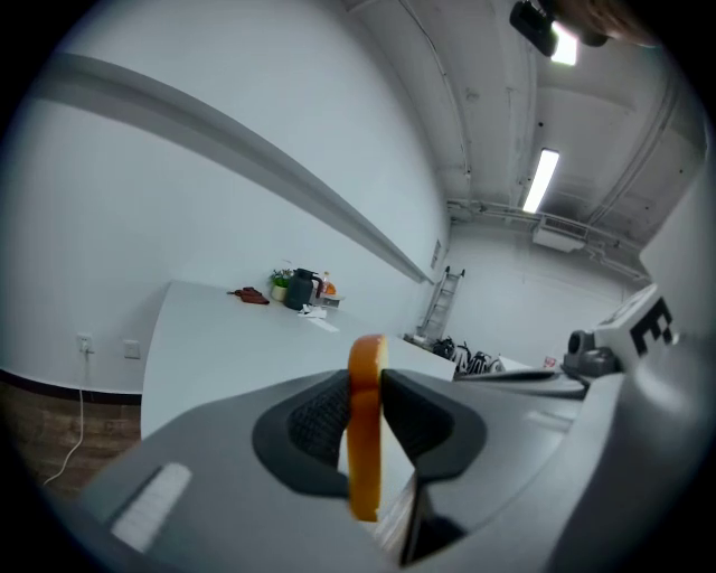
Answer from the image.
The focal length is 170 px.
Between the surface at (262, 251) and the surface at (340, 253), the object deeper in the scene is the surface at (340, 253).
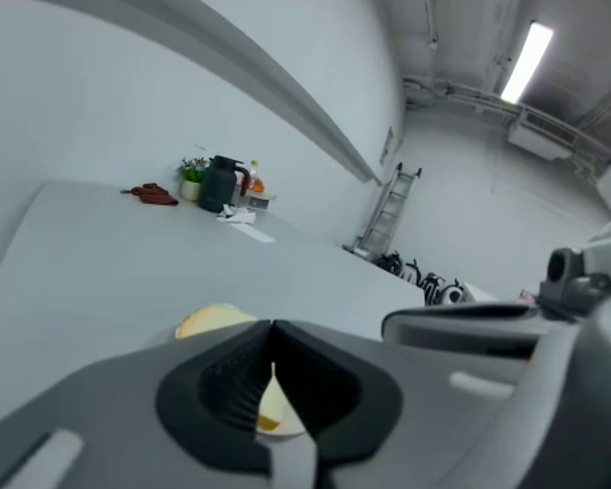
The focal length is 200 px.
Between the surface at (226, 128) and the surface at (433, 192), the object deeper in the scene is the surface at (433, 192).
